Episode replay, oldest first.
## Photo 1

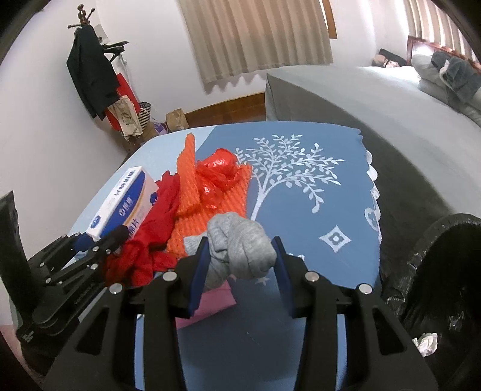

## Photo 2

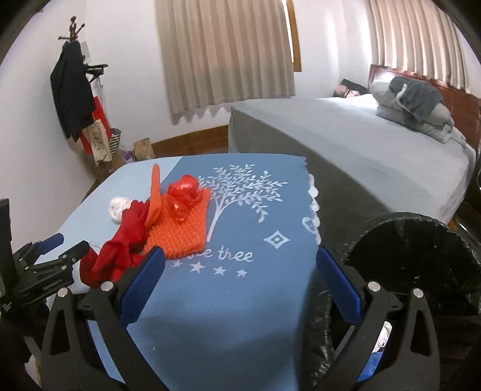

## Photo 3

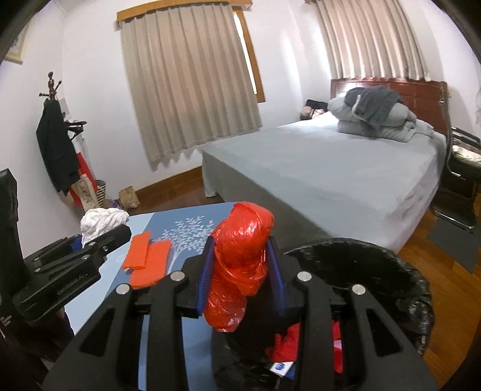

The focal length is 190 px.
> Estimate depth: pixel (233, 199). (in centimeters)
129.3 centimetres.
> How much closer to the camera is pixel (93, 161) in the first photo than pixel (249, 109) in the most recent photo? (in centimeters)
113.7 centimetres.
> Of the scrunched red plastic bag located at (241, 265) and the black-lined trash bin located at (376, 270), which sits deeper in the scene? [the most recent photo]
The black-lined trash bin.
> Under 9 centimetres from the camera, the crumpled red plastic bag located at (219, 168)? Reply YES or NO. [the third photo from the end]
NO.
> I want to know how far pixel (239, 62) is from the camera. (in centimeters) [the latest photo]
192.2 centimetres.
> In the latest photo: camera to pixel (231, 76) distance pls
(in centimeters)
195.8 centimetres.
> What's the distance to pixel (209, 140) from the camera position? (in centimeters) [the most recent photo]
217.6 centimetres.
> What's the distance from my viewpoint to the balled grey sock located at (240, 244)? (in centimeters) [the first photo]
10.4 centimetres.
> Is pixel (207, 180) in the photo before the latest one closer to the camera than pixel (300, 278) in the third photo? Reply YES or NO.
NO.
